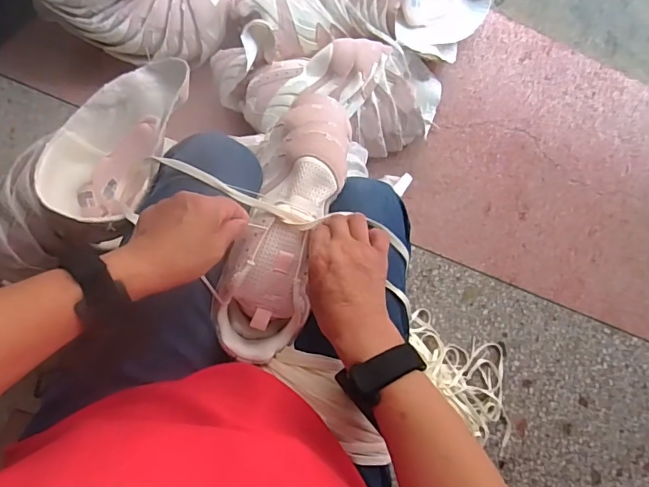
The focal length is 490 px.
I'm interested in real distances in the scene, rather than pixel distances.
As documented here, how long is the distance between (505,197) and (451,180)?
12.3 cm

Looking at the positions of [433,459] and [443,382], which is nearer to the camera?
[433,459]

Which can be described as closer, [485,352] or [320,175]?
[320,175]

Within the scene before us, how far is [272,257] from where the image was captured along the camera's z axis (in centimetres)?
46.9

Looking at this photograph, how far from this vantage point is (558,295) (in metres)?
1.02

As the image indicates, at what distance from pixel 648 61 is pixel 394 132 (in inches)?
29.56

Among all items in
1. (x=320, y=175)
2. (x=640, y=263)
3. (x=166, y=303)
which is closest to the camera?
(x=166, y=303)

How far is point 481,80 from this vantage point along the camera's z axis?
1021mm

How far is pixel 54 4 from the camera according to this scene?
2.434 ft

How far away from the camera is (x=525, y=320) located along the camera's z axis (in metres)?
1.00

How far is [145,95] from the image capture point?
57.8 cm

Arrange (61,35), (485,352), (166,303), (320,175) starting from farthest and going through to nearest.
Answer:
(485,352), (61,35), (320,175), (166,303)

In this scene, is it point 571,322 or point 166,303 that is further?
point 571,322

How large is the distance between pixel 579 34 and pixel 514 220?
479mm

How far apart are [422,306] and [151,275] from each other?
2.261 ft

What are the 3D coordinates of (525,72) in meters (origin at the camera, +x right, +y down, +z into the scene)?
(0.431, -0.366, 1.042)

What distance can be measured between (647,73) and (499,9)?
1.290ft

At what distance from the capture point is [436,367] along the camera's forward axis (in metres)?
0.94

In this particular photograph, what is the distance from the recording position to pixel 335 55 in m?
0.77

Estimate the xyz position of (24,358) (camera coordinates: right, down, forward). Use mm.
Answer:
(-194, 74, 314)

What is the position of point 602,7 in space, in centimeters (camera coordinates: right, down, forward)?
(64.8, -54.9, 113.0)

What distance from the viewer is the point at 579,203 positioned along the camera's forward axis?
1.04m

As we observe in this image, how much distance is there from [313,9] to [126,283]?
65.3cm
